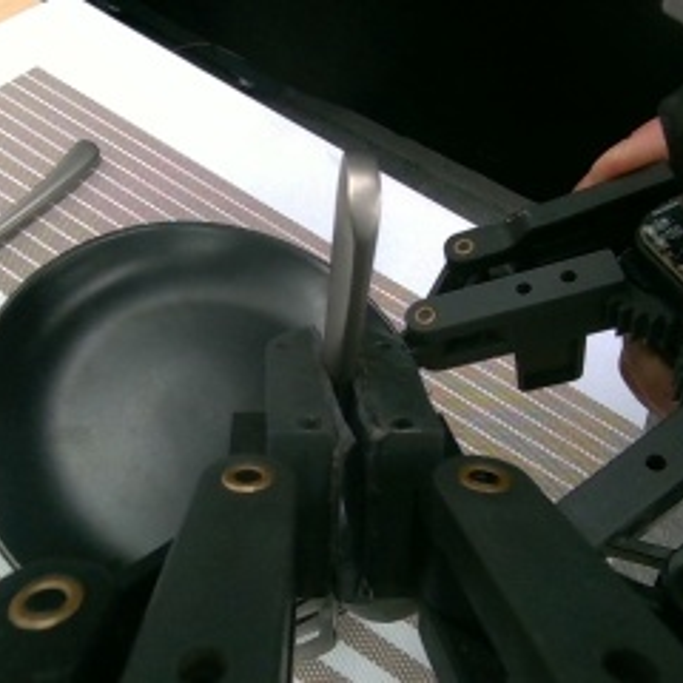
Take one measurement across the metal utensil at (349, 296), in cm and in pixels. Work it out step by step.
Real size ≈ 3.4 cm
Edges: (343, 378), (362, 151)
Size in pixels = √((362 − 343)² + (378 − 151)²) = 228 px
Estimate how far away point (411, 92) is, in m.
1.36
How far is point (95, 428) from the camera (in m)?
0.28
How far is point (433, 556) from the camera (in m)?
0.07
